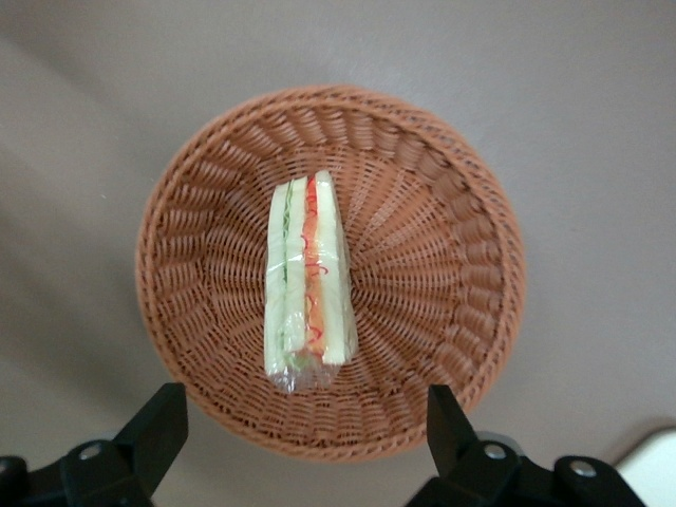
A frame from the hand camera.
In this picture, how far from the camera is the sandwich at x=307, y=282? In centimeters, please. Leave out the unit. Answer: 26
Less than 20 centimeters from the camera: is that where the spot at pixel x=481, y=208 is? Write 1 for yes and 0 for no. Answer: 0
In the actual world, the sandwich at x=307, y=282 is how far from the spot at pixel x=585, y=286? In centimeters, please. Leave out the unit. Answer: 25
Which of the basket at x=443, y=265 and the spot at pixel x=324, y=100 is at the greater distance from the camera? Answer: basket at x=443, y=265
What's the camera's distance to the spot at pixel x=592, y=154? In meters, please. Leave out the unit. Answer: 0.32
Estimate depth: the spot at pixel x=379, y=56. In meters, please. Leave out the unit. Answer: 0.32
